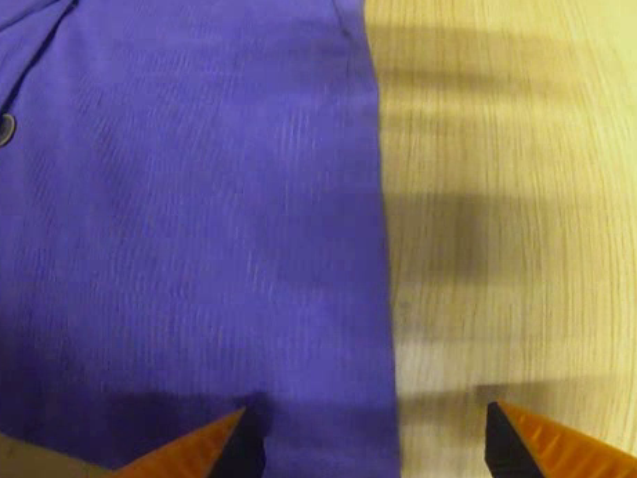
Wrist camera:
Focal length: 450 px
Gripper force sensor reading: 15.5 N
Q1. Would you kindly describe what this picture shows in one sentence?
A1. A purple-blue piece of fabric with a button lies on a light wood-grain surface, with the orange and black tips of a gripper visible at the bottom.

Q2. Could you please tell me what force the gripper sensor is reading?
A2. 15.5 N

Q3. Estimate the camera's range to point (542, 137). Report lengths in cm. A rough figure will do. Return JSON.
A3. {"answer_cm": 17}

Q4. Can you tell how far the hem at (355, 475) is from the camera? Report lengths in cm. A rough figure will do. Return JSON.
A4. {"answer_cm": 13}

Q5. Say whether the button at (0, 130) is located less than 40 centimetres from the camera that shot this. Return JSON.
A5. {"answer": true}

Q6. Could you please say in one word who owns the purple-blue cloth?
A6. Unknown

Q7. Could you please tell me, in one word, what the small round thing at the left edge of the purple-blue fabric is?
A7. Button

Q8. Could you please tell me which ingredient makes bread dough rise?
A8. Usually yeast

